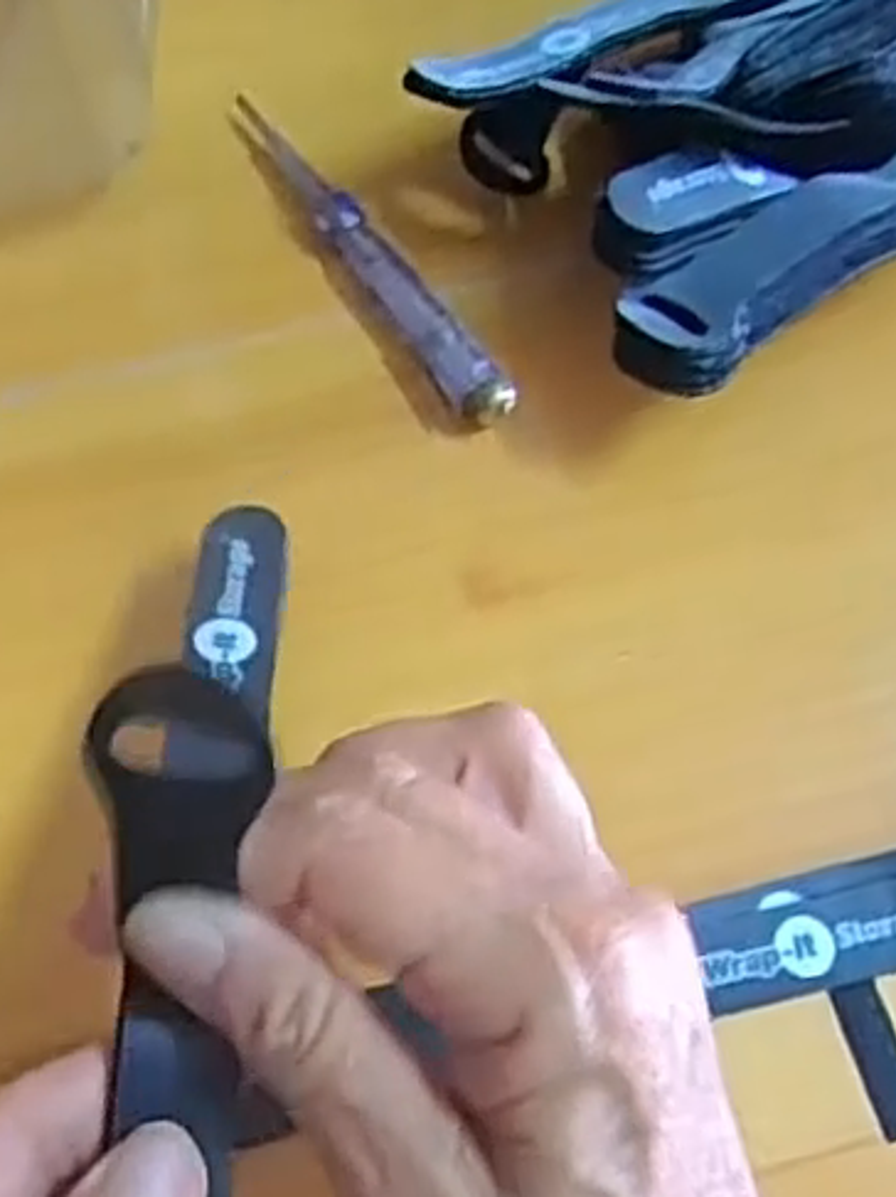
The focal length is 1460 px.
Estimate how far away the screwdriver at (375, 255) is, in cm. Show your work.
Edges: (237, 94), (496, 417)
True span parallel to the image plane ~ 11.0 cm
Span in the image = sqrt((496 - 237)**2 + (417 - 94)**2) = 414 px
Depth = focal length * true span / span in the image = 1460 * 11.0 / 414 = 38.8 cm
